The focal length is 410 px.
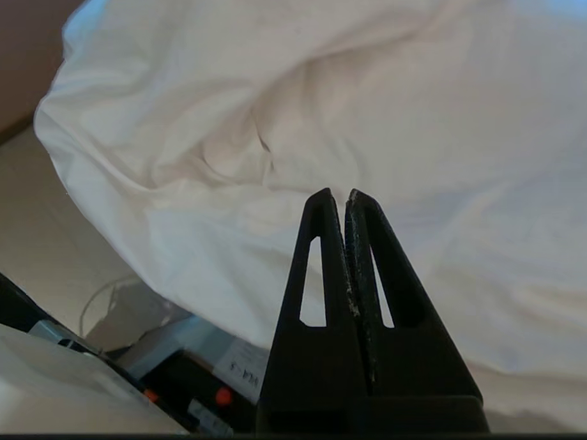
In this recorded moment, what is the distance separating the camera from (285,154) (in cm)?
42.0

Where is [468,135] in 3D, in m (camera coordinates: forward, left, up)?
(0.360, -0.156, 0.075)

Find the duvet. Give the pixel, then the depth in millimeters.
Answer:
(414, 181), 363 millimeters

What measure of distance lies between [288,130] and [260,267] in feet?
0.603

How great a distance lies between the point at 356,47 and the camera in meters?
0.446

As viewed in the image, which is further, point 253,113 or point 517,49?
point 253,113

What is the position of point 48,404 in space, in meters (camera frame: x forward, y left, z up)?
(0.250, 0.144, -0.109)

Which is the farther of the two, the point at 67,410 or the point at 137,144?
the point at 137,144

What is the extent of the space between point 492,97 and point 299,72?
205 mm

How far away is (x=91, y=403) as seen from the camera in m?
0.283

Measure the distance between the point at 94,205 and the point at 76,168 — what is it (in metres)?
0.053

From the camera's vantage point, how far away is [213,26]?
1.408 feet

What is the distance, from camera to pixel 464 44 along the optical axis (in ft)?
1.289

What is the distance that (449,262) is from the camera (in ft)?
0.866

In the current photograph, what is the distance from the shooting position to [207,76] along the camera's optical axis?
43.5cm

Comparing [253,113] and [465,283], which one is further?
[253,113]

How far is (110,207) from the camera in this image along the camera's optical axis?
441 millimetres

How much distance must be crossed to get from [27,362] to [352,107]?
13.65 inches
